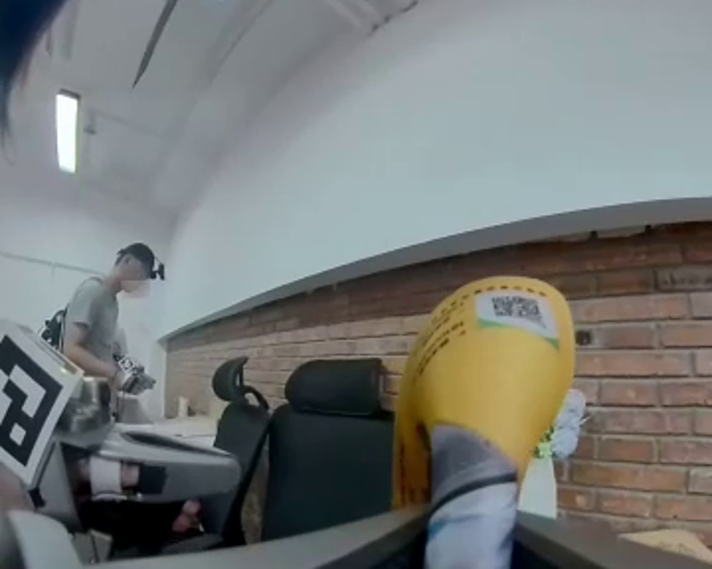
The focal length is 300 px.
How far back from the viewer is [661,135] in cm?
34.8

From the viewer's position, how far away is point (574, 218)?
18.40 inches

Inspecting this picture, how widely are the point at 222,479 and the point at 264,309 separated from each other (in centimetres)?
148.4

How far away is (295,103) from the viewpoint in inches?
64.15

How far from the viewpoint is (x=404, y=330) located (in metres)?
0.86

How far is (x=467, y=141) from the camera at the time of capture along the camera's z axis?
2.237ft

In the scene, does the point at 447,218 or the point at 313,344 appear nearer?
the point at 447,218

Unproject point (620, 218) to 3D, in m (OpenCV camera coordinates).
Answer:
(0.467, -0.157, 0.419)

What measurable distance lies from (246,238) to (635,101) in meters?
1.58

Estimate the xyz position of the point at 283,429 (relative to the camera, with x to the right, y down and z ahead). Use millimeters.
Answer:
(-254, 443, 919)

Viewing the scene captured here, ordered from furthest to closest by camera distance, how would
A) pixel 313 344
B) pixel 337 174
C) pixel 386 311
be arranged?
pixel 313 344 → pixel 337 174 → pixel 386 311

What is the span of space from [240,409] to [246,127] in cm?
199.3

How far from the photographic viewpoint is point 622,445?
349mm

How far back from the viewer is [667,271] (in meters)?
0.38

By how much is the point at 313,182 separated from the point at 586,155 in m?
0.93

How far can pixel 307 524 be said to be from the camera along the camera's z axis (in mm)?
695

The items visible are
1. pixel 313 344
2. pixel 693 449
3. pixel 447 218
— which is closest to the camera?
pixel 693 449

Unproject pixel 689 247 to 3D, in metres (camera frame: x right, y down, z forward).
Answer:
(0.625, -0.123, 0.356)

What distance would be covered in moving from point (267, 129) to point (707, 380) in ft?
7.29

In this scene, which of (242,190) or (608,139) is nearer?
(608,139)

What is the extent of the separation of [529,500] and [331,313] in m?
0.91

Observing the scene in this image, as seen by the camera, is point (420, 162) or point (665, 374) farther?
point (420, 162)

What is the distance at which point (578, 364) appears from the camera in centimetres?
47.0
